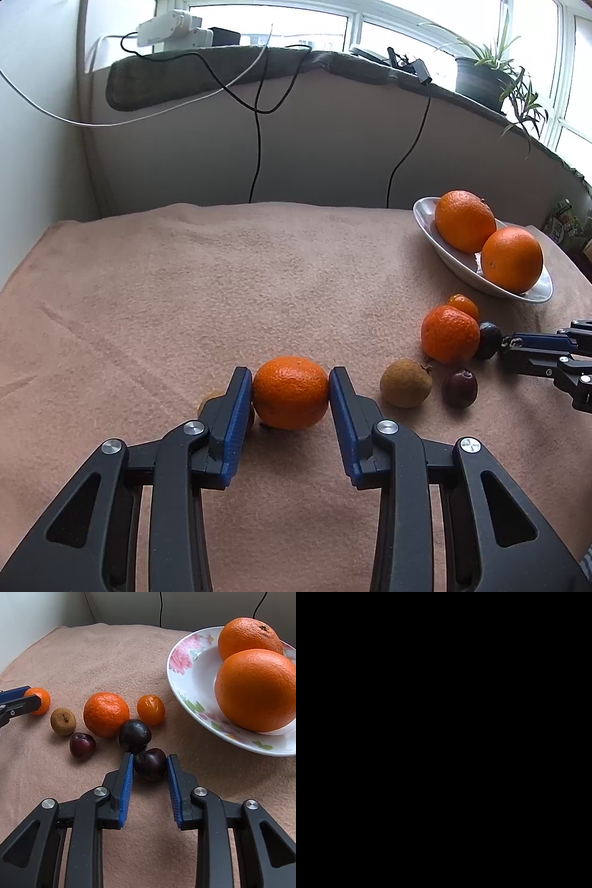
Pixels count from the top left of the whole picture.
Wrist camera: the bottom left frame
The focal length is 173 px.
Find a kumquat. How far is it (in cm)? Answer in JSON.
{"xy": [150, 710], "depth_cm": 14.2}
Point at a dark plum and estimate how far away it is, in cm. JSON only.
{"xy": [135, 736], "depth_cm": 12.5}
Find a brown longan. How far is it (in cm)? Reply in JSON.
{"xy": [63, 721], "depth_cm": 15.0}
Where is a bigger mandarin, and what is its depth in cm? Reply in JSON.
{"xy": [106, 715], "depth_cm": 13.3}
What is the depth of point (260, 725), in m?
0.100
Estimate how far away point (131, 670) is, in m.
0.204
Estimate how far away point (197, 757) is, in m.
0.128
